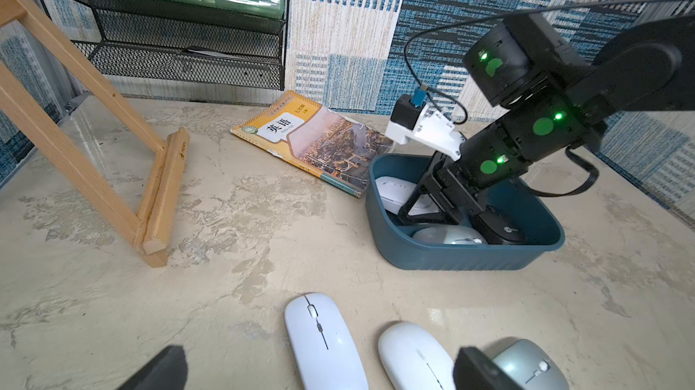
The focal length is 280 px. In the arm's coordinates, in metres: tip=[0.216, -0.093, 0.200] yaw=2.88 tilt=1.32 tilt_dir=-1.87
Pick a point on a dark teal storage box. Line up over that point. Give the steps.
Dark teal storage box: at (457, 256)
Going straight down, the gripper lands: below the image
Offset right in the image ≈ 0.184 m
Offset up in the image ≈ 0.171 m
Image right, in the arm's axes = (cos(yaw), sin(yaw)) = (cos(2.88), sin(2.88)) = (-0.966, 0.259)
Image up, in the arm's axes = (-sin(yaw), cos(yaw)) = (-0.259, -0.966)
Move = offset right * image right + offset up * image up = 0.184 * (-0.966, 0.259) + 0.171 * (-0.259, -0.966) = (-0.222, -0.118) m
Target = tip + move = (0.216, -0.093) + (-0.222, -0.118) = (-0.006, -0.211) m
Distance to move = sqrt((-0.222)^2 + (-0.118)^2) = 0.251 m
Already lined up (within 0.02 m)? 0.251 >= 0.02, so no
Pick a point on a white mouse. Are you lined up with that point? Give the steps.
White mouse: at (392, 191)
Going straight down, the gripper lands: below the image
Offset right in the image ≈ 0.124 m
Offset up in the image ≈ 0.279 m
Image right, in the arm's axes = (cos(yaw), sin(yaw)) = (cos(2.88), sin(2.88)) = (-0.966, 0.259)
Image up, in the arm's axes = (-sin(yaw), cos(yaw)) = (-0.259, -0.966)
Move = offset right * image right + offset up * image up = 0.124 * (-0.966, 0.259) + 0.279 * (-0.259, -0.966) = (-0.192, -0.237) m
Target = tip + move = (0.216, -0.093) + (-0.192, -0.237) = (0.024, -0.330) m
Distance to move = sqrt((-0.192)^2 + (-0.237)^2) = 0.305 m
Lined up (within 0.02 m)? 0.305 >= 0.02, so no
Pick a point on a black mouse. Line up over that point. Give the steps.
Black mouse: at (505, 232)
Going straight down, the gripper lands: below the image
Offset right in the image ≈ 0.273 m
Offset up in the image ≈ 0.220 m
Image right, in the arm's axes = (cos(yaw), sin(yaw)) = (cos(2.88), sin(2.88)) = (-0.966, 0.259)
Image up, in the arm's axes = (-sin(yaw), cos(yaw)) = (-0.259, -0.966)
Move = offset right * image right + offset up * image up = 0.273 * (-0.966, 0.259) + 0.220 * (-0.259, -0.966) = (-0.321, -0.142) m
Target = tip + move = (0.216, -0.093) + (-0.321, -0.142) = (-0.105, -0.235) m
Distance to move = sqrt((-0.321)^2 + (-0.142)^2) = 0.351 m
Already lined up (within 0.02 m)? 0.351 >= 0.02, so no
